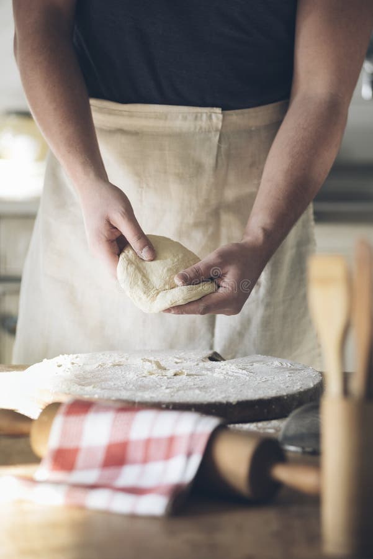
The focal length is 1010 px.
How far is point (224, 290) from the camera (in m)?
1.581
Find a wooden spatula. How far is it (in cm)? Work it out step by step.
Position in the image: (362, 317)
Edges: (361, 397), (364, 240)
Span in the image = √((364 − 361)² + (397 − 240)²) = 157 px
True span ≈ 15.2 cm
Distance = focal length × true span / span in the image = 1010 × 15.2 / 157 = 97.8 cm
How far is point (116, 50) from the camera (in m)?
1.737
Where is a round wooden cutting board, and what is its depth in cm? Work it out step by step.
Position in the image: (174, 383)
Edges: (5, 373), (320, 388)
Span in the image = √((320 − 5)² + (388 − 373)²) = 315 px
True span ≈ 43.2 cm
Distance = focal length × true span / span in the image = 1010 × 43.2 / 315 = 138.5 cm
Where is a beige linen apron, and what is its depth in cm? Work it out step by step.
Position in the image: (180, 206)
Edges: (16, 338), (287, 107)
Span in the image = √((287 − 16)² + (338 − 107)²) = 356 px
True span ≈ 63.4 cm
Distance = focal length × true span / span in the image = 1010 × 63.4 / 356 = 179.9 cm
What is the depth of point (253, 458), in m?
1.071
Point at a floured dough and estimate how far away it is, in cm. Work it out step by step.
Position in the image: (159, 276)
Edges: (116, 269), (215, 286)
Span in the image = √((215 − 116)² + (286 − 269)²) = 100 px
True span ≈ 15.7 cm
Distance = focal length × true span / span in the image = 1010 × 15.7 / 100 = 158.6 cm
